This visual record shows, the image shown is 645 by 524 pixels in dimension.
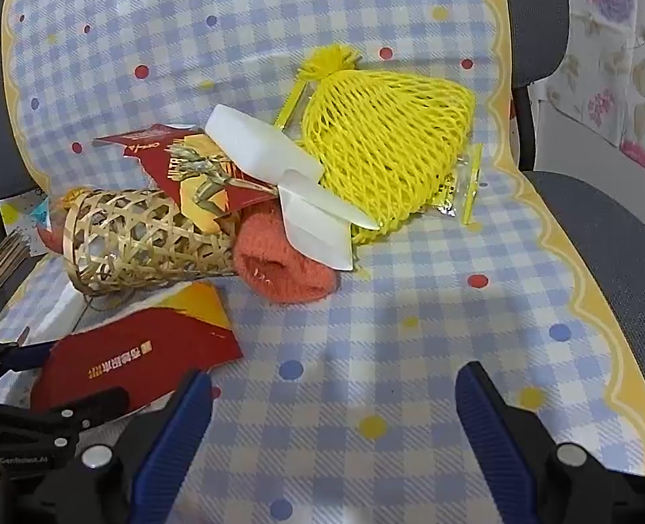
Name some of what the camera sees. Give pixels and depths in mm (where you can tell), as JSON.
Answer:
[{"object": "yellow net bag", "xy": [387, 148]}, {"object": "red wrapper", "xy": [193, 168], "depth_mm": 298}, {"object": "torn red cardboard box", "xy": [146, 349], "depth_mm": 254}, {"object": "orange cloth", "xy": [280, 262], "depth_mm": 269}, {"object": "checked chair cover", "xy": [400, 322], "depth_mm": 262}, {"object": "tipped bamboo basket", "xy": [140, 242], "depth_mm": 271}]

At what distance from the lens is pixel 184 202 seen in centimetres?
26.4

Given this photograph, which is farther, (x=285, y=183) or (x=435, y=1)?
(x=435, y=1)

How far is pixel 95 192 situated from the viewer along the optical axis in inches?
11.45

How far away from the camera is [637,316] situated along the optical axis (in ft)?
0.704

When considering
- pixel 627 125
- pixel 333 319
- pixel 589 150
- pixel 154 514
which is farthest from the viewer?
pixel 589 150

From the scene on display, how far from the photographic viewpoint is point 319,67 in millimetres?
353

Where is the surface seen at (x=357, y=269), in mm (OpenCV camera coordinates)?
(27, 6, 309)

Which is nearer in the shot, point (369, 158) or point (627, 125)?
point (369, 158)

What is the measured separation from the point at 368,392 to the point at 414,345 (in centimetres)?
4.3

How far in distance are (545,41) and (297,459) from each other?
17.03 inches

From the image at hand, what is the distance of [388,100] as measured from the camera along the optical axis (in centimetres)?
34.1

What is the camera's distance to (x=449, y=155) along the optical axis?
0.326 meters

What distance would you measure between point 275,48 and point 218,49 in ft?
0.186

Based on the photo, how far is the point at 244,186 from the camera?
29.4 centimetres

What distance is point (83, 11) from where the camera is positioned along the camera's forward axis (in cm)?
33.0

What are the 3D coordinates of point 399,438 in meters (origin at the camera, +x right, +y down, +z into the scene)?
(0.040, 0.092, 0.198)

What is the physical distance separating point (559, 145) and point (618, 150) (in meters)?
0.156
